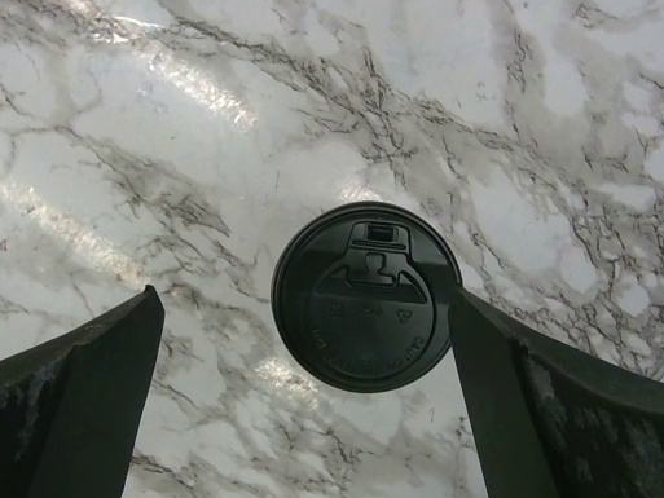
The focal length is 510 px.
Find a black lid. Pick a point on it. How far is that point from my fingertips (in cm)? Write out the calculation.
Where the fingertips would meet: pixel (303, 305), depth ≈ 14.9 cm
Black lid: pixel (365, 281), depth ≈ 23.2 cm
Forward = object depth - fingertip depth = 23.2 - 14.9 = 8.3 cm
Right of the fingertips ≈ 2.5 cm
Down from the fingertips ≈ 0.0 cm
Total distance = √(forward² + right² + down²) = √(8.3² + 2.5² + 0.0²) = 8.7 cm
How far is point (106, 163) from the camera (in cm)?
34.1
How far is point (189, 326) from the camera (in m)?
0.347
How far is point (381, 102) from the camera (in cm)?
34.3
